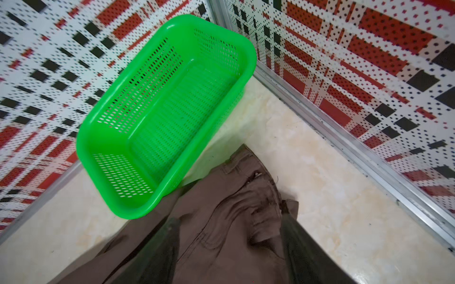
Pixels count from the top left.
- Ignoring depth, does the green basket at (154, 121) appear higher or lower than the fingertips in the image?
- higher
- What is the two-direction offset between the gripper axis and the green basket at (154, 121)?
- left: 8.0 inches / down: 2.4 inches
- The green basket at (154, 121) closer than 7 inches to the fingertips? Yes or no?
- no
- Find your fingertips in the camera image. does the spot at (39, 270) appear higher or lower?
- lower
